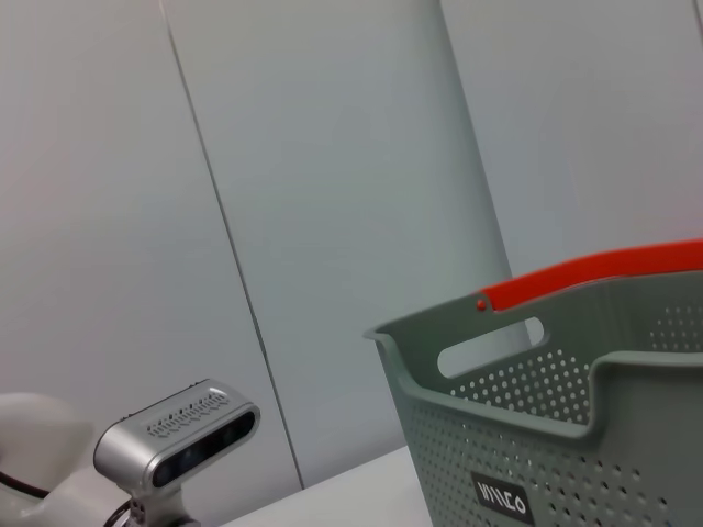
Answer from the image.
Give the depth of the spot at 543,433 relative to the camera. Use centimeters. Roughly 31.6 centimeters.
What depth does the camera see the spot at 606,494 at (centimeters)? Roughly 29.7 centimeters.
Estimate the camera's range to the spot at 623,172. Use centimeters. Roughly 68.3 centimeters.
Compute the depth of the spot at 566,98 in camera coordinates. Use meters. Roughly 0.728 meters.
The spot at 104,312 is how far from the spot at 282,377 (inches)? Roughly 8.8 inches.
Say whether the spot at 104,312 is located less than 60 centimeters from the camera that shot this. Nope.
